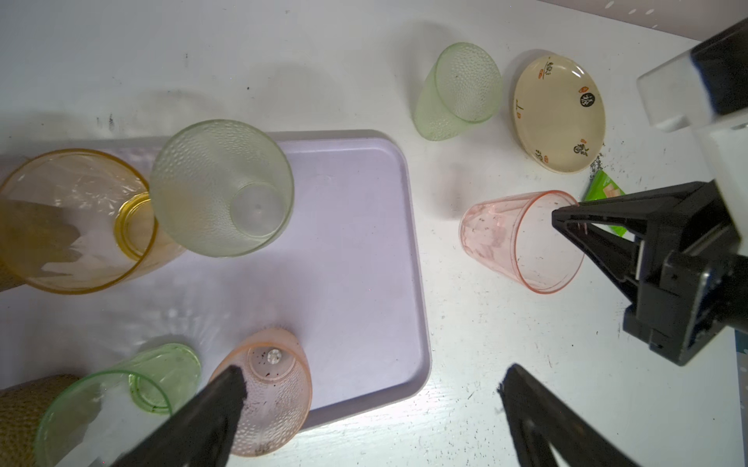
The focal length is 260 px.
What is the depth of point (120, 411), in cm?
23.3
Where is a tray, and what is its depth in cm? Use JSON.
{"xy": [331, 284], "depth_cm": 28.2}
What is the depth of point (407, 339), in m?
0.298
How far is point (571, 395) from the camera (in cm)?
35.0
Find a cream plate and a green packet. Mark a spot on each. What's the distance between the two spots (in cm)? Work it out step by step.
Cream plate: pixel (559, 112), depth ≈ 36.9 cm
Green packet: pixel (604, 188), depth ≈ 36.4 cm
Difference across the image ≈ 11.6 cm
Depth difference = 36.9 − 36.4 = 0.5 cm
Total distance = √(difference across the image² + depth difference²) = √(11.6² + 0.5²) = 11.6 cm
